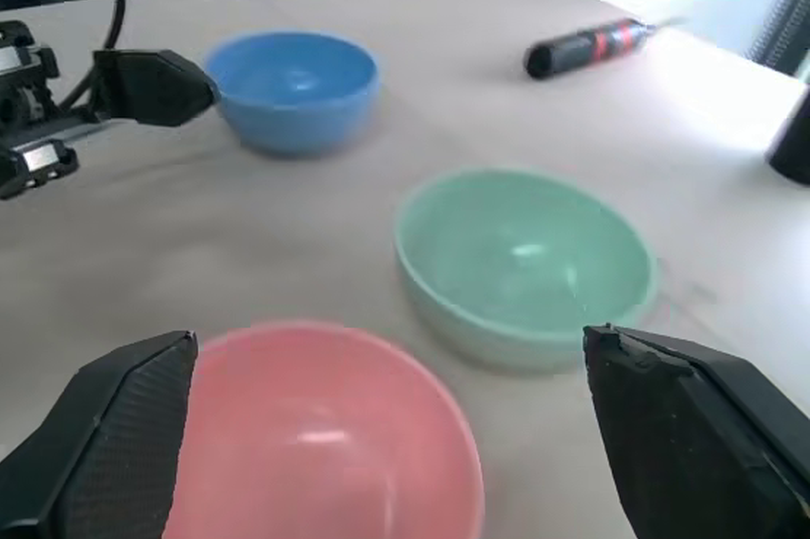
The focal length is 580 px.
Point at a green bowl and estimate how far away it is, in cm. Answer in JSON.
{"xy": [513, 260], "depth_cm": 35.4}
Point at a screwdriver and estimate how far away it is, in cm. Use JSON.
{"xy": [582, 48], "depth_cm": 53.5}
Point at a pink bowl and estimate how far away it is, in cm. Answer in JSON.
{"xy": [329, 503], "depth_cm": 24.2}
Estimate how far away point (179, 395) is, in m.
0.092
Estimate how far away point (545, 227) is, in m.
0.361
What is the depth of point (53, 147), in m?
0.200
